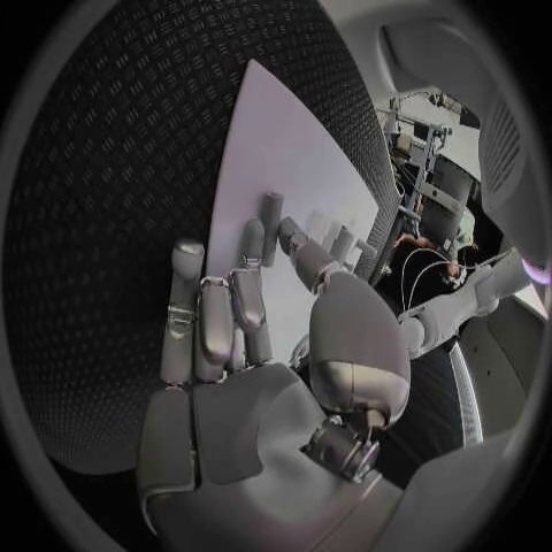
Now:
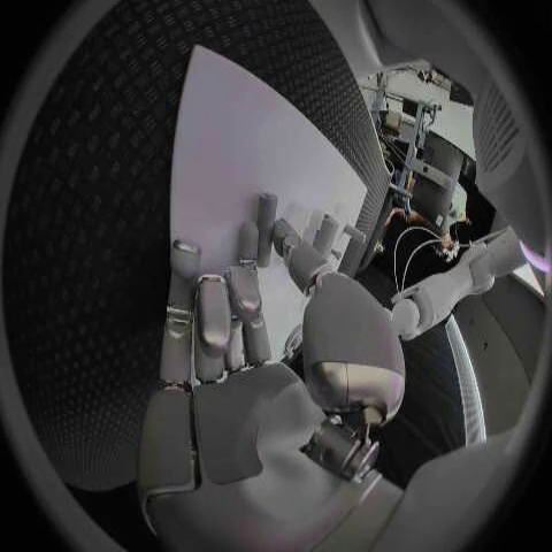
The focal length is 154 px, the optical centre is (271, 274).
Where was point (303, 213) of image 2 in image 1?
[322, 222]
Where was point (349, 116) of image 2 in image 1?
[363, 133]
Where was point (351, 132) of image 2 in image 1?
[365, 149]
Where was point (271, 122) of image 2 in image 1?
[297, 131]
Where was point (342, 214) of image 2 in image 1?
[356, 227]
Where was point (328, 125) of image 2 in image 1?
[344, 140]
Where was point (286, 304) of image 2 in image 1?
[297, 310]
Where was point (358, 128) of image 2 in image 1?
[371, 145]
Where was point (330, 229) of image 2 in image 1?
[344, 238]
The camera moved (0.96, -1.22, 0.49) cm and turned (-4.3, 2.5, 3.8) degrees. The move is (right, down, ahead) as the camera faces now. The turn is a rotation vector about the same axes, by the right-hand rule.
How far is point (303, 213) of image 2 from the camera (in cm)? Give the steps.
Same point in image 1: (322, 222)
Lens distortion: too large to triangulate
Depth by eye ≈ 14.9 cm
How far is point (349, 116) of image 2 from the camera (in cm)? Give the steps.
Same point in image 1: (363, 133)
Lens distortion: too large to triangulate
Depth by eye ≈ 15.0 cm
